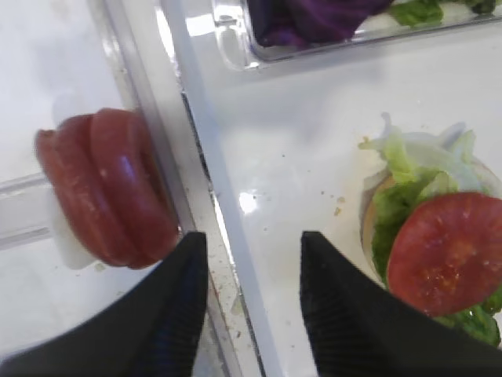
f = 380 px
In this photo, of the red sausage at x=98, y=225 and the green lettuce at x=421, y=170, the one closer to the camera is the red sausage.
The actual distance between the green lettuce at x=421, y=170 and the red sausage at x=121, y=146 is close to 6.1 inches.
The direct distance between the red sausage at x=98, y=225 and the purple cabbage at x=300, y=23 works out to 5.2 inches.
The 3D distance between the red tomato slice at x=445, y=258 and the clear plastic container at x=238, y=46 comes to 6.0 inches.
